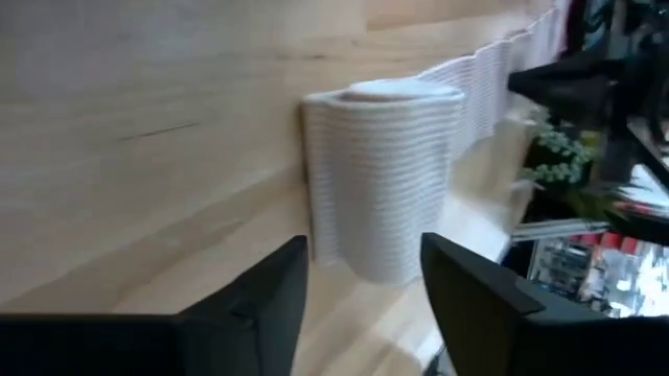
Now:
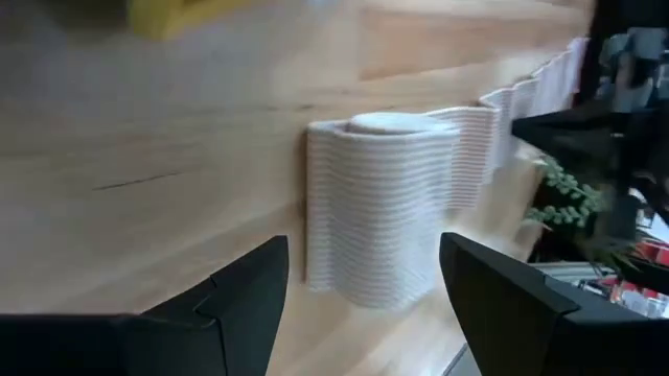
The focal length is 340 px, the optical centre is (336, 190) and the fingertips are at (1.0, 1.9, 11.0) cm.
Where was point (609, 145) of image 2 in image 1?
[604, 93]
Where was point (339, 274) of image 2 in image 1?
[345, 247]
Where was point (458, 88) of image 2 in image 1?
[460, 40]
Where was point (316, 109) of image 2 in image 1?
[327, 59]
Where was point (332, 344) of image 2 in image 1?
[341, 315]
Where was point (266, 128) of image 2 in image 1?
[276, 80]
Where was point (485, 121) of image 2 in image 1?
[485, 74]
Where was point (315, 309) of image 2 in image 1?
[324, 282]
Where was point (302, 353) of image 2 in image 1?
[313, 326]
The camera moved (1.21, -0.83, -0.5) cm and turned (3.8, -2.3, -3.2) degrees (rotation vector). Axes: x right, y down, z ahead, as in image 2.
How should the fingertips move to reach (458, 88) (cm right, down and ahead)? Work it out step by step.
Same point in image 1: (460, 40)
Lens distortion: small
Without the rotation = (460, 40) rotated by (-3.8, 2.3, 3.2) degrees = (480, 71)
Shift in x = 480 − 458 = 22 px
Pixels from centre = 480 − 336 = 144 px
Depth = (focal length × move right − pixels from centre × move ahead) ÷ shift = (340 × 1.21 − 144 × (-0.5)) ÷ 22 = (411.4 − (-72)) ÷ 22 = 483.4 ÷ 22 = 22.0 cm
Right of the camera = (x − centre x) × depth ÷ focal length = (458 − 336) × 22.0 ÷ 340 = 7.9 cm
Down from the camera = (y − centre y) × depth ÷ focal length = (88 − 190) × 22.0 ÷ 340 = -6.6 cm
From the fingertips = (right, down, depth) − fingertips = (7.9, -6.6, 22.0) − (1.0, 1.9, 11.0) = (6.9, -8.5, 11.0) cm
Is that point where the fingertips would close? no
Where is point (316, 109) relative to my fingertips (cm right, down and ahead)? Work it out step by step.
Same point in image 1: (327, 59)
Lens distortion: small
Without the rotation = (327, 59) rotated by (-3.8, 2.3, 3.2) degrees = (347, 84)
Shift in x = 347 − 316 = 31 px
Pixels from centre = 347 − 336 = 11 px
Depth = (focal length × move right − pixels from centre × move ahead) ÷ shift = (340 × 1.21 − 11 × (-0.5)) ÷ 31 = (411.4 − (-5.5)) ÷ 31 = 416.9 ÷ 31 = 13.4 cm
Right of the camera = (x − centre x) × depth ÷ focal length = (316 − 336) × 13.4 ÷ 340 = -0.8 cm
Down from the camera = (y − centre y) × depth ÷ focal length = (109 − 190) × 13.4 ÷ 340 = -3.2 cm
From the fingertips = (right, down, depth) − fingertips = (-0.8, -3.2, 13.4) − (1.0, 1.9, 11.0) = (-1.8, -5.1, 2.4) cm
Is that point where the fingertips would close? no
